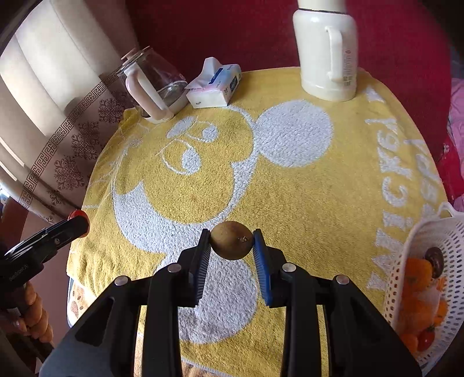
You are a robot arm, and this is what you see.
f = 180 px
Listing them left to right as the camera sees them, which should I name first, the red fruit at (78, 212) or the brownish-green round fruit at (231, 240)?
the red fruit
Suppose the camera faces due south. Is the red fruit at (78, 212) on the west or east side of the brownish-green round fruit at (231, 240)?
east
